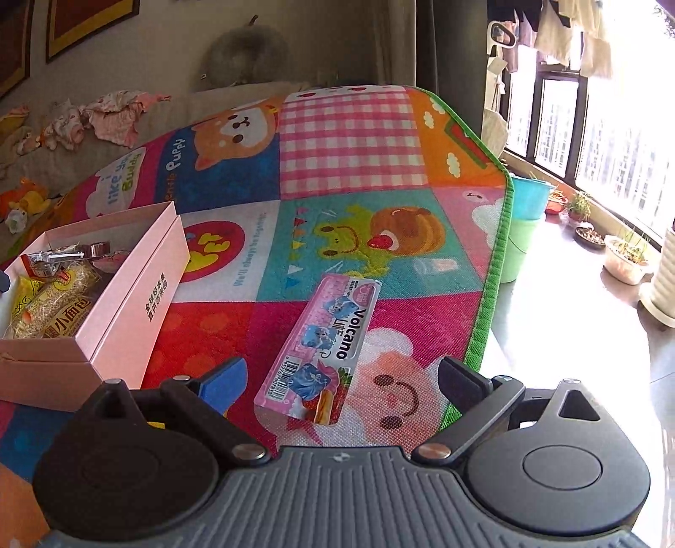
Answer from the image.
With an aperture of 10cm, is the gripper too narrow for the grain bar packet at <308, 379>?
[A] No [B] Yes
Answer:
[A]
Assuming the camera doesn't move, which way should the pink cardboard box at <155, 238> be pushed sideways so it sits in the horizontal centre of the image?
[A] right [B] left
Answer:
[A]
vertically in the picture, does the grain bar packet at <308, 379> go down or up to reach the pink cardboard box at <155, 238>?
[A] down [B] up
Answer:
[B]
Given that the pink cardboard box at <155, 238> won't move, must the grain bar packet at <308, 379> go left or right to reach it?
[A] left [B] right
Answer:
[A]
